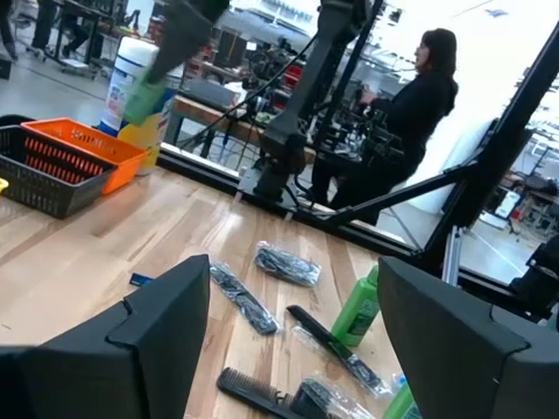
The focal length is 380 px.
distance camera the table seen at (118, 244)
438 mm
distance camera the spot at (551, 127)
3656 mm
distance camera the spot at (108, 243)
433 mm
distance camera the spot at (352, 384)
377 mm
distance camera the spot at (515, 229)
3730 mm
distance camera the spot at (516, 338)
64 mm
